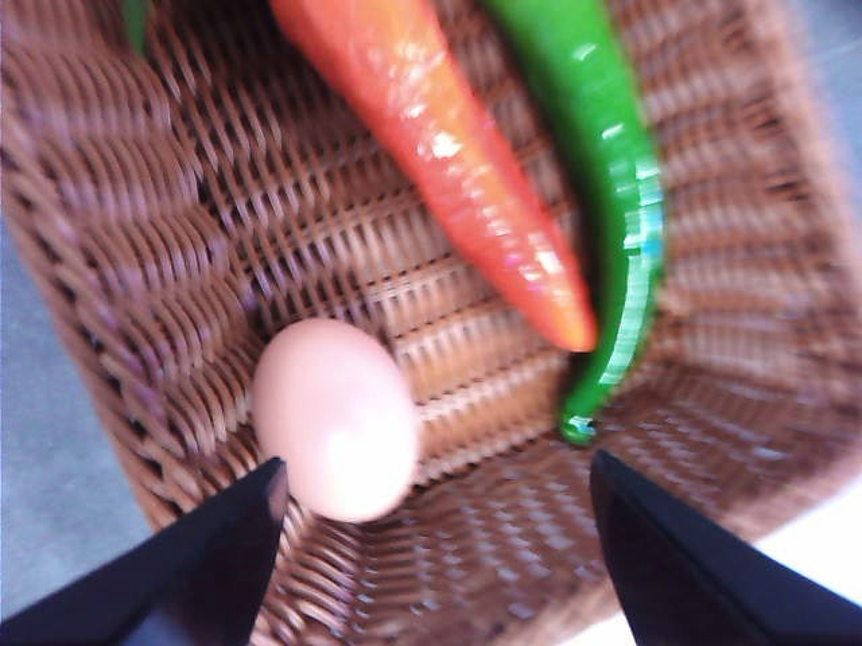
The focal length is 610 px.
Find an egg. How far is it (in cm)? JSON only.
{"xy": [334, 417], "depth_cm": 16.0}
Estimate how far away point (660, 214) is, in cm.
18.5
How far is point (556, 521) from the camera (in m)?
0.178
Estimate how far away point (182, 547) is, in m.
0.087
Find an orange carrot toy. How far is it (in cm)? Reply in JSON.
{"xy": [458, 175], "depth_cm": 17.2}
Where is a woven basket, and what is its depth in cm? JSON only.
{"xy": [162, 242], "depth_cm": 16.2}
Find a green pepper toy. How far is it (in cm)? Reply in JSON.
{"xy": [613, 216], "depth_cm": 18.6}
